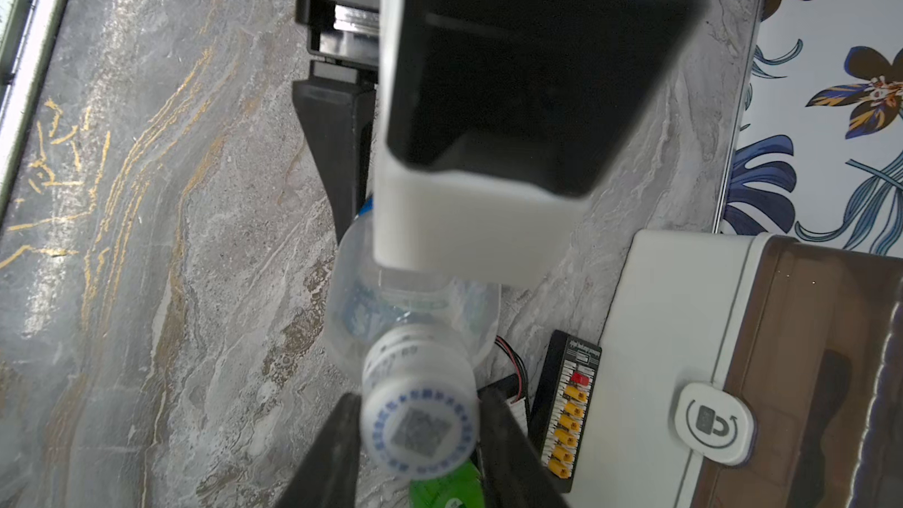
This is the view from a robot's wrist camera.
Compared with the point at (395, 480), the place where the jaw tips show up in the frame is higher.
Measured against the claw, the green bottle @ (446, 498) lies right.
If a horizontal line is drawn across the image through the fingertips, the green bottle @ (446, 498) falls below it.
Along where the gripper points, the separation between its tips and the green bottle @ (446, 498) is 11 centimeters.
